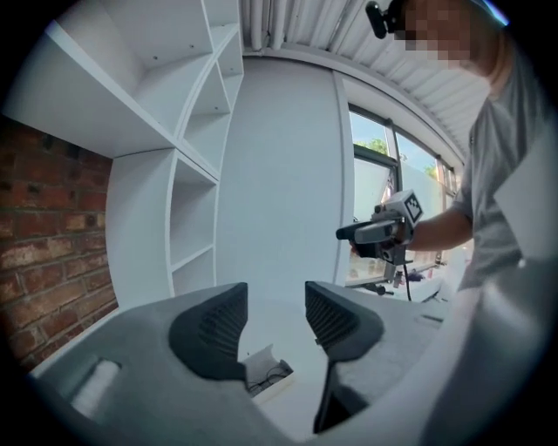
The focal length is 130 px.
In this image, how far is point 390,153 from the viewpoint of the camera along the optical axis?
4.366 feet

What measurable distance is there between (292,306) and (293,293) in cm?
9.5

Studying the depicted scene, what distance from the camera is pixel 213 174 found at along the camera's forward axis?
1.397 feet

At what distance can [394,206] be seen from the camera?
226 millimetres

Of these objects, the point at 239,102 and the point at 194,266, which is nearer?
the point at 194,266

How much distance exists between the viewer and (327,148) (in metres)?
0.865

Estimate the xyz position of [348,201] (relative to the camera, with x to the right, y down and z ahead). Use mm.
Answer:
(506, -146, 891)

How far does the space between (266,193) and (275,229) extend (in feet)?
0.767

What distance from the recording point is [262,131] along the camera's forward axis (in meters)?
0.799

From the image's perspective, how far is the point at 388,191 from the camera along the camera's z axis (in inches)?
54.84

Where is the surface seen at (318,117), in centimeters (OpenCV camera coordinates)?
(31.0, -82.2, 84.8)

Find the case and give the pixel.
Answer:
(266, 368)

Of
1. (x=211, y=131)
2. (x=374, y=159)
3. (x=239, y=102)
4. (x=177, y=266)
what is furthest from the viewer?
(x=374, y=159)

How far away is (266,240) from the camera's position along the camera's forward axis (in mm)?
824

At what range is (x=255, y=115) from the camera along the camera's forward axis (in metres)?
0.787

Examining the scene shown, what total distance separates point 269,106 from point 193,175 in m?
0.865

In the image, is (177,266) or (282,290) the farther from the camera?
(282,290)

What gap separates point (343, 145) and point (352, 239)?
3.061 feet
